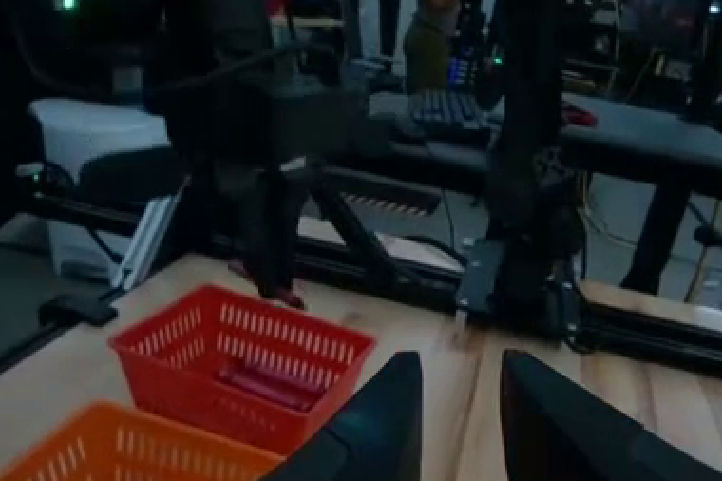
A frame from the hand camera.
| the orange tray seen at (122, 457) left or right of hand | Left. |
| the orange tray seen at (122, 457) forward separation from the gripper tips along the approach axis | 19.3 cm. |
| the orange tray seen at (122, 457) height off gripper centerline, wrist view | Down 16.5 cm. |
